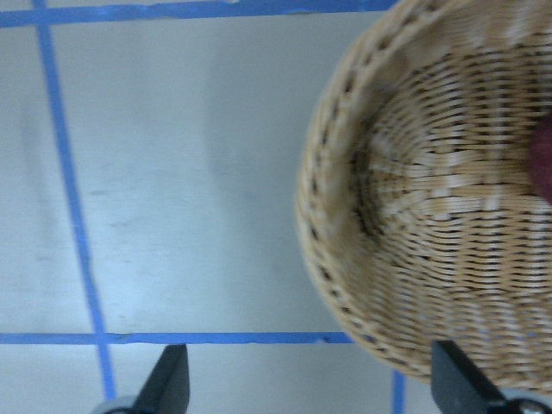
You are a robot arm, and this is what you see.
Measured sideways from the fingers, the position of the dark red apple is 147 millimeters right.
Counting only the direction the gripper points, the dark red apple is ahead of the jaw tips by 94 millimeters.
